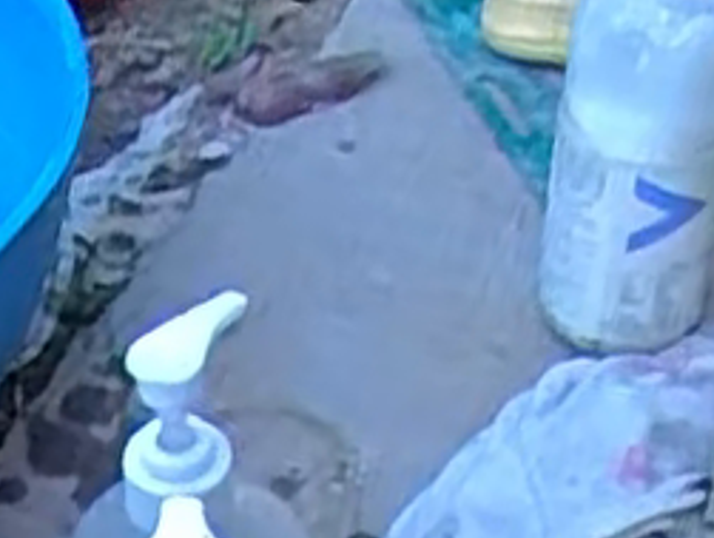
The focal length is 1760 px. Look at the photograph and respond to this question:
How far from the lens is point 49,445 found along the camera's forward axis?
0.668 metres

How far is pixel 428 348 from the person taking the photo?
2.365 ft

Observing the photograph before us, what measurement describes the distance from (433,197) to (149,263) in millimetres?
137

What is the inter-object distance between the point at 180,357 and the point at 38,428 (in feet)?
0.785

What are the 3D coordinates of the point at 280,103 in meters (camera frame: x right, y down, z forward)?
(-0.036, -0.078, 0.841)

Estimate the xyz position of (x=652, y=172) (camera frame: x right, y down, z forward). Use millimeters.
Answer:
(108, -35, 646)

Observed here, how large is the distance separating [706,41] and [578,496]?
163 millimetres

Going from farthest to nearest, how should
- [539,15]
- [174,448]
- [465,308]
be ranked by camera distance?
[539,15], [465,308], [174,448]

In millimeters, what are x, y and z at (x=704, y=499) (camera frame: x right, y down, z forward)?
(118, 78, 590)

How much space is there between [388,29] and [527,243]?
0.671ft

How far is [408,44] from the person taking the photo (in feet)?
2.968

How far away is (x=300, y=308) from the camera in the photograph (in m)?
0.748

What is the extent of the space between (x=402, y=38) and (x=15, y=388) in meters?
0.276

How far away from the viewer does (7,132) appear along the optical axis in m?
0.756

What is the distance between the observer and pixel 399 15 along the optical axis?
0.926 metres

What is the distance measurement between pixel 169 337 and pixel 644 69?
246mm

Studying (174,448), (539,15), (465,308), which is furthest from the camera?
(539,15)

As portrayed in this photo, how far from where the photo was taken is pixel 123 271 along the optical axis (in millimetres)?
830

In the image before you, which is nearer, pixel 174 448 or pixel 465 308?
pixel 174 448

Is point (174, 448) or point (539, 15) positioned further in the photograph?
point (539, 15)

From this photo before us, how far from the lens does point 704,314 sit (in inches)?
28.59

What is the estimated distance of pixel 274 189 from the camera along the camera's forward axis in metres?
0.815
